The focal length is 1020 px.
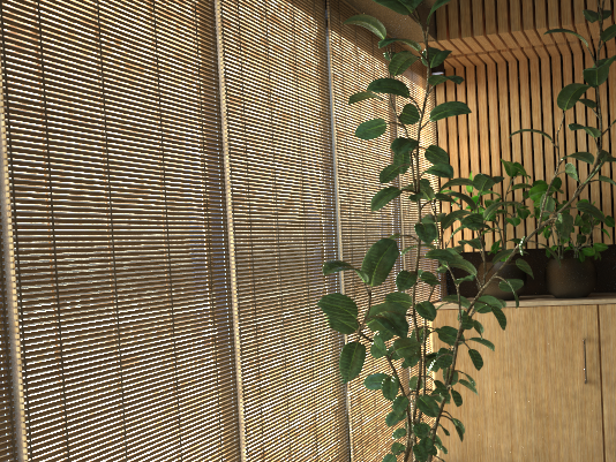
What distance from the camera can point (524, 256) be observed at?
26.4 feet

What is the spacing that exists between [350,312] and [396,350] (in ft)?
1.72

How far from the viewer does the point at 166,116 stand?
11.4ft

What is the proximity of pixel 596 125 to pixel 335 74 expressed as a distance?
3.17 meters

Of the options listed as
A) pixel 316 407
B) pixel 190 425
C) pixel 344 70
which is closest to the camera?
pixel 190 425

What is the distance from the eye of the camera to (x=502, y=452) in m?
7.29

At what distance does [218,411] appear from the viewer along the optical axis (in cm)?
374

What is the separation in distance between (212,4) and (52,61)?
1.22m

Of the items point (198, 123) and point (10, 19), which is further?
point (198, 123)

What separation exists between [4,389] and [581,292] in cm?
551

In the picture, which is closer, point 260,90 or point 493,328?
point 260,90

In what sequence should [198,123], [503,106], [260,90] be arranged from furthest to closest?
[503,106] → [260,90] → [198,123]

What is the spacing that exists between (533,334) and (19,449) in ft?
17.0

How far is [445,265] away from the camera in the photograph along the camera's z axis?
5982 millimetres

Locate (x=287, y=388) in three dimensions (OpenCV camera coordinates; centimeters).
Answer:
(-9, 70, 447)

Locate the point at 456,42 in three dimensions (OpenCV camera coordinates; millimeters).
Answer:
(994, -1264, 6985)

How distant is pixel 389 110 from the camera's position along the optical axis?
21.6 feet

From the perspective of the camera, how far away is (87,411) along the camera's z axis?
9.41 ft

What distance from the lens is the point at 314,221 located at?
498 cm

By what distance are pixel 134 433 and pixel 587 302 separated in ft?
15.4

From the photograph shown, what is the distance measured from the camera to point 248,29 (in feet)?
14.0

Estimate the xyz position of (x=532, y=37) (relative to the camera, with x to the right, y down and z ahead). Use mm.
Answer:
(1502, -1292, 6982)
